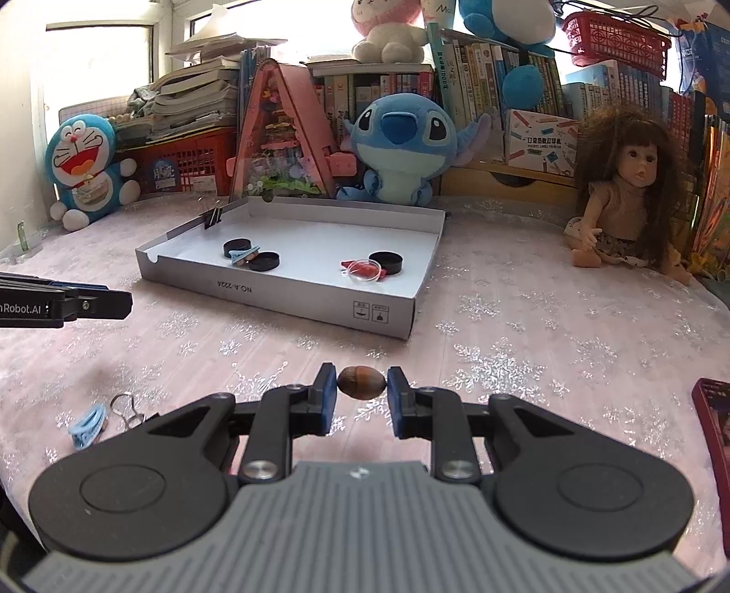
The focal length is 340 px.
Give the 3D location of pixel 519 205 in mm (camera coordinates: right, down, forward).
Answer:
(250, -135, 485)

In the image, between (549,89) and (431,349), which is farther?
(549,89)

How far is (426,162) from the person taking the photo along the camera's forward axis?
42.2 cm

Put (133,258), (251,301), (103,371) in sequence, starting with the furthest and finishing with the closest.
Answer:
1. (133,258)
2. (251,301)
3. (103,371)

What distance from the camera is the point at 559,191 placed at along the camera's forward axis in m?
0.47

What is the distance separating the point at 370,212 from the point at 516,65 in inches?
15.19

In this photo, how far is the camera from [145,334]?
0.811ft

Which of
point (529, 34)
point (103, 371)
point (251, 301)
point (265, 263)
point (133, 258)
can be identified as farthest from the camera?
point (529, 34)

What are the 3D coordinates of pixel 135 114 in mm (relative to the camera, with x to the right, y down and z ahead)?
(-520, -405, 574)

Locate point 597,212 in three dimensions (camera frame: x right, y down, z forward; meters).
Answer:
(0.329, -0.109, 0.381)

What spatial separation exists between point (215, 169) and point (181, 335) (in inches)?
18.00

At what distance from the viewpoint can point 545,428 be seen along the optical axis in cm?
7.1

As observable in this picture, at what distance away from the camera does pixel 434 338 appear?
0.832ft

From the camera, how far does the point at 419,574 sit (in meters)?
0.03

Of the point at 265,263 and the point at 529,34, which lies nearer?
the point at 265,263

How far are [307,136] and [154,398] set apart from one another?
0.39 metres

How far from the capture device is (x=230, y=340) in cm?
24.6

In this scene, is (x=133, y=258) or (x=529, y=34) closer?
(x=133, y=258)

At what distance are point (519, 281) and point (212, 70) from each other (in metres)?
0.61

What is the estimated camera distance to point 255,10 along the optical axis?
2.015 ft

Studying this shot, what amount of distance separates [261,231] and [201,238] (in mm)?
82

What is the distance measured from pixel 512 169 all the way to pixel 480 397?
420 millimetres

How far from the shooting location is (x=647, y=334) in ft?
0.79
